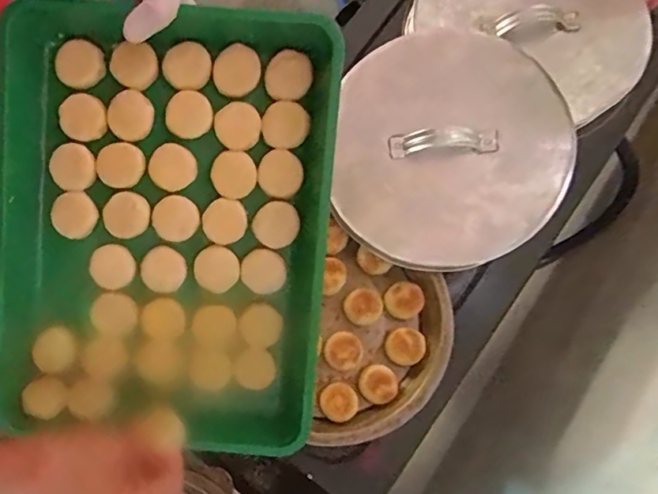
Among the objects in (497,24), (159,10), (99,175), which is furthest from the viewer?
(497,24)

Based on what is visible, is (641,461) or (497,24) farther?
(497,24)

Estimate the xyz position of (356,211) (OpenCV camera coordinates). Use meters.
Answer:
(0.024, -0.037, 0.571)

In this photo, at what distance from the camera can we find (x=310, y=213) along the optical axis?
1.472 feet

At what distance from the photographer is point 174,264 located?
1.447 feet

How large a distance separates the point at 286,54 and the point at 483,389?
2.248 ft

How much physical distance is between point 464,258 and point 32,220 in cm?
41.5

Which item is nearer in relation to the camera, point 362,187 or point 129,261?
point 129,261

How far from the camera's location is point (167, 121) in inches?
17.25

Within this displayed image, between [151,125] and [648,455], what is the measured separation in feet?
1.78

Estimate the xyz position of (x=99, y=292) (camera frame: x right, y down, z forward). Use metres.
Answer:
(-0.206, 0.040, 0.438)

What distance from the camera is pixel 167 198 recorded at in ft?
1.45

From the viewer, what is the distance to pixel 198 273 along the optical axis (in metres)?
0.45

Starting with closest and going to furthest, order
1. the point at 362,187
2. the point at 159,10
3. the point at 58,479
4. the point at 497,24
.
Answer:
the point at 58,479 → the point at 159,10 → the point at 362,187 → the point at 497,24

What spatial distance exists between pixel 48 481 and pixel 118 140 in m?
0.28

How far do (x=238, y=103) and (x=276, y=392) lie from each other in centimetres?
27.2

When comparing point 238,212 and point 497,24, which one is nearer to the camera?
point 238,212

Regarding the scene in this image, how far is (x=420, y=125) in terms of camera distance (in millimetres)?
601

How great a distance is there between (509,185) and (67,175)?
0.44m

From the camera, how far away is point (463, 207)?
22.96 inches

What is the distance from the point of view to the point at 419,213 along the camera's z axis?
0.58m

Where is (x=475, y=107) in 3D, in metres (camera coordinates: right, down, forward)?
(0.147, -0.146, 0.608)

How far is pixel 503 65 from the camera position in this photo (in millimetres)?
618
